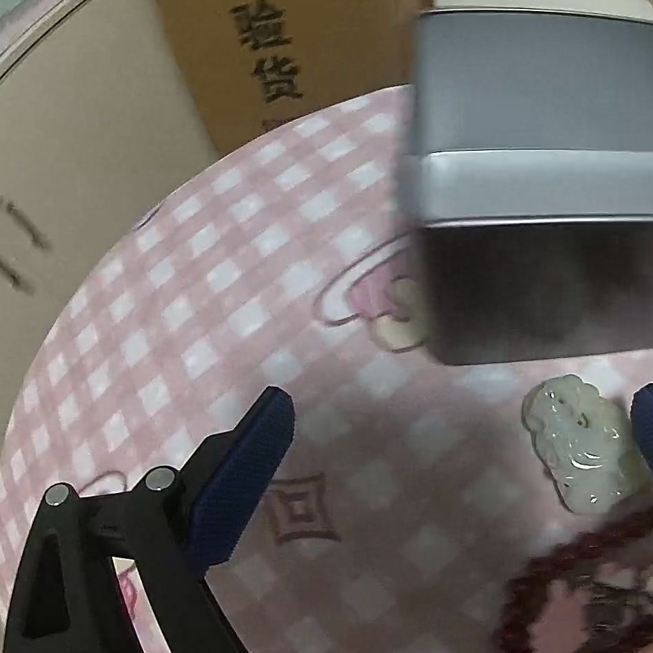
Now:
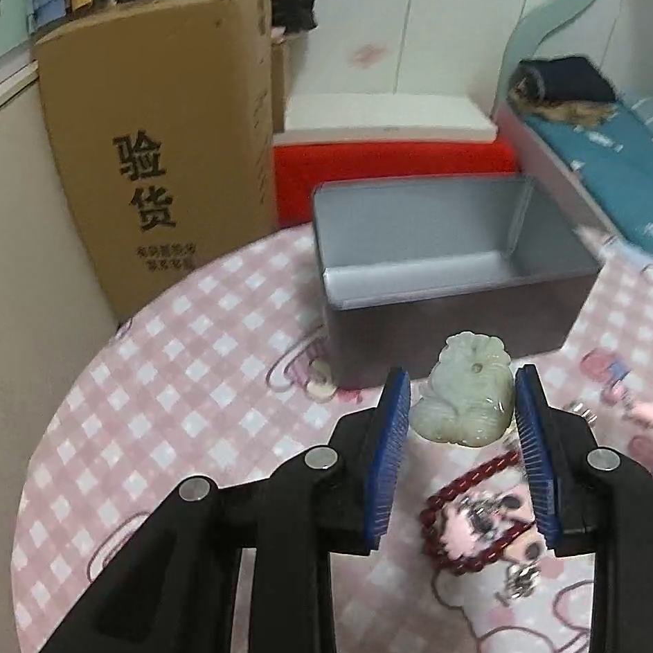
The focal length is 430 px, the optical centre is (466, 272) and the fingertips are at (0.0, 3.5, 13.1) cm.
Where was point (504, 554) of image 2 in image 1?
out of view
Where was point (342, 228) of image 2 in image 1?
[464, 86]
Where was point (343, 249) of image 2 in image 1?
[462, 121]
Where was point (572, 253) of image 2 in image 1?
out of view
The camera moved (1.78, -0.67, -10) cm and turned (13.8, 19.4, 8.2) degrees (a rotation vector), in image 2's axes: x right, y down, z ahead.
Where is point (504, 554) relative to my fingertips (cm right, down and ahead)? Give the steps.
Match in image 1: out of view, so can't triangulate
Estimated depth ≈ 16.1 cm
Right of the camera ≈ 1.7 cm
Down from the camera ≈ 12.6 cm
From the fingertips = (right, down, depth) − fingertips = (1.7, 12.6, 16.1) − (0.0, 3.5, 13.1) = (1.7, 9.1, 3.0) cm
Between the fingers? no
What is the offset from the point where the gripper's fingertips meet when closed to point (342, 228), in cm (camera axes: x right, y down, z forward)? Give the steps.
Match in image 1: (464, 86)
Lens distortion: too large to triangulate
Estimated depth ≈ 25.3 cm
Right of the camera ≈ -7.5 cm
Down from the camera ≈ -2.6 cm
From the fingertips = (right, down, depth) − fingertips = (-7.5, -2.6, 25.3) − (0.0, 3.5, 13.1) = (-7.5, -6.1, 12.2) cm
Between the fingers? no
